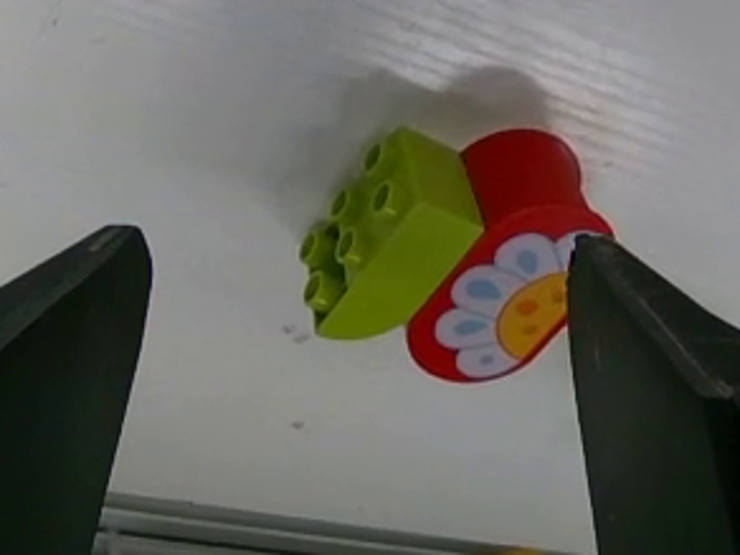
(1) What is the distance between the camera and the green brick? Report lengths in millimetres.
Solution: 232 mm
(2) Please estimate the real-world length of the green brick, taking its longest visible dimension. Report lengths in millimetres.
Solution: 56 mm
